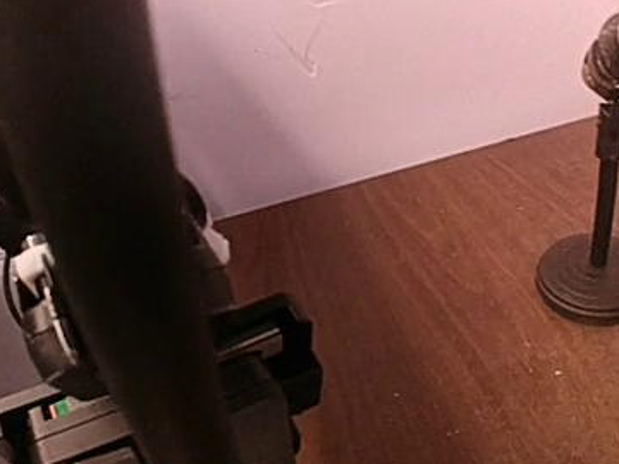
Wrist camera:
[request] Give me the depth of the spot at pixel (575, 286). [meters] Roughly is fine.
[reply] Approx. 0.46 meters
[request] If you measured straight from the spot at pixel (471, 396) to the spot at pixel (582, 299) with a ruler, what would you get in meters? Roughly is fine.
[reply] Approx. 0.13 meters
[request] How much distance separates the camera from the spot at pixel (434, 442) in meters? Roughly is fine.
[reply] Approx. 0.39 meters
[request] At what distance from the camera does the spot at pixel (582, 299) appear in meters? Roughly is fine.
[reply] Approx. 0.45 meters
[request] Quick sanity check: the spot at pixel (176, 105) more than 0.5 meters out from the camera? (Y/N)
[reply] Y
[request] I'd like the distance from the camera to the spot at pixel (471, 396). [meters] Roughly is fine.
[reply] Approx. 0.41 meters
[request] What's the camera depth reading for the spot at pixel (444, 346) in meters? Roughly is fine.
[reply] Approx. 0.46 meters
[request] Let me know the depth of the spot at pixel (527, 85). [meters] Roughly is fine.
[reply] Approx. 0.77 meters
